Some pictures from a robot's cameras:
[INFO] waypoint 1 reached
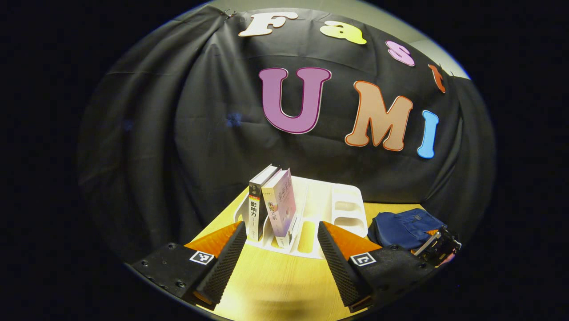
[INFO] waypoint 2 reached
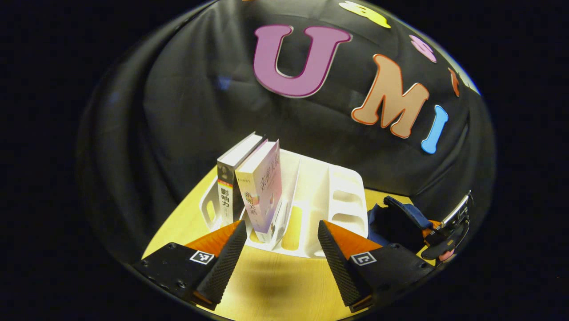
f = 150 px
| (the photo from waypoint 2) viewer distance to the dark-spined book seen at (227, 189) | 8.2 inches |
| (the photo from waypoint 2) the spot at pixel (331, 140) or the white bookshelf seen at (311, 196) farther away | the spot at pixel (331, 140) |
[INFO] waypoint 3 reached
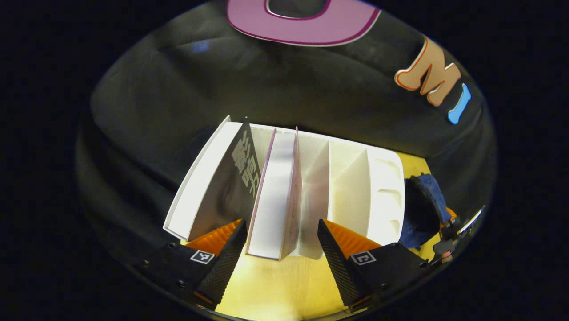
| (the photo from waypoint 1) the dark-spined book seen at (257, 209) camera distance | 12.7 inches |
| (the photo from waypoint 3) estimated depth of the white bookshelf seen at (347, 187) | 12.5 inches |
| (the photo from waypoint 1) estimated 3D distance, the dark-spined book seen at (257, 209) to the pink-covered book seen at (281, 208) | 2.3 inches |
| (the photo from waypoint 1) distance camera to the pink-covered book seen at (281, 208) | 13.0 inches |
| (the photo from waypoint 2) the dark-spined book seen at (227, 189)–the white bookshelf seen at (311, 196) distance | 11.5 inches |
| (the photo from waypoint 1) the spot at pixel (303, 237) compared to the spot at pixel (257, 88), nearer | the spot at pixel (303, 237) |
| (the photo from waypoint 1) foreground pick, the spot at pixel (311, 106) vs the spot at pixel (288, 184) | the spot at pixel (288, 184) |
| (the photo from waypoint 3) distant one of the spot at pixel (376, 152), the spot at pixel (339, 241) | the spot at pixel (376, 152) |
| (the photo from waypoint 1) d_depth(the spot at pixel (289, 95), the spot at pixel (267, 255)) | 7.6 inches |
